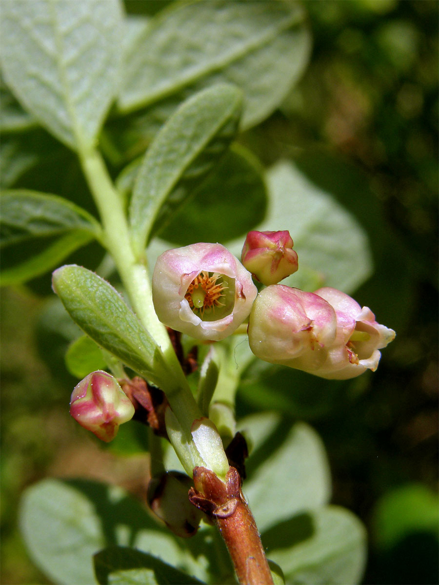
In this image, the depth of the green leaf at (182, 156) is roughly 0.049 m.
The estimated depth of the ring of stamen at (205, 292) from the camera is 0.041 m.
Between the green leaf at (182, 156) and the flower cluster at (271, 312), the distance is 0.014 m.
Of point (292, 432) and the flower cluster at (271, 312), the camera is farther from point (292, 432).
